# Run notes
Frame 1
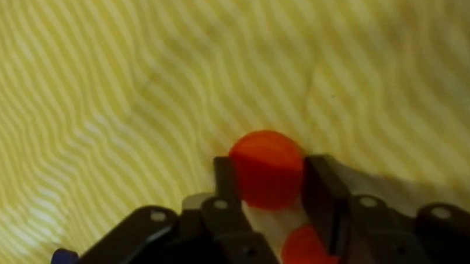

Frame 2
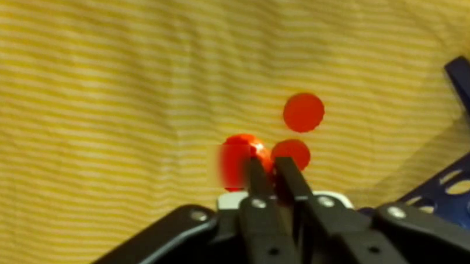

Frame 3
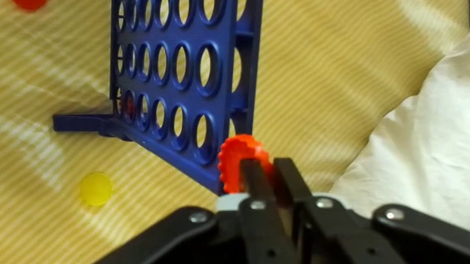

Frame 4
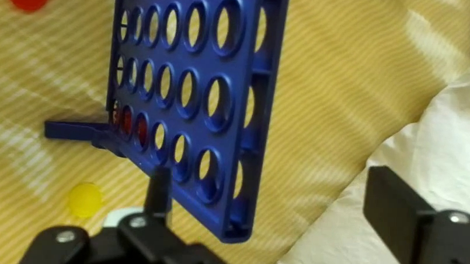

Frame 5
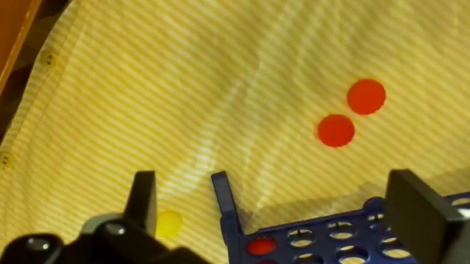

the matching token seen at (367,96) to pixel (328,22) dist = 0.077 meters
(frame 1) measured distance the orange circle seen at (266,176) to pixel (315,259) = 0.036 meters
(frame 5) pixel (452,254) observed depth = 0.101 meters
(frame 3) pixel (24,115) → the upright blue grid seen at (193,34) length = 0.222 meters
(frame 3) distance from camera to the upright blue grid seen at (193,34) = 0.218 meters
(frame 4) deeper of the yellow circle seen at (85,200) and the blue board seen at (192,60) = The yellow circle
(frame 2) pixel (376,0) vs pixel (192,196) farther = Pixel (192,196)
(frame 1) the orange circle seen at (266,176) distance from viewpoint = 0.163 meters
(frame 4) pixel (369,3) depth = 0.500 meters
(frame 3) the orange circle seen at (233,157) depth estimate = 0.172 meters
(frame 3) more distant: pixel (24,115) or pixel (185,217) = Pixel (24,115)
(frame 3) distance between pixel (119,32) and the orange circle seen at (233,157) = 0.211 meters
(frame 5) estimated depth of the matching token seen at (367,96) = 0.388 meters
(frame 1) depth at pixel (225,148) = 0.177 meters
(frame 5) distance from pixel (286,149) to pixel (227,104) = 0.072 meters
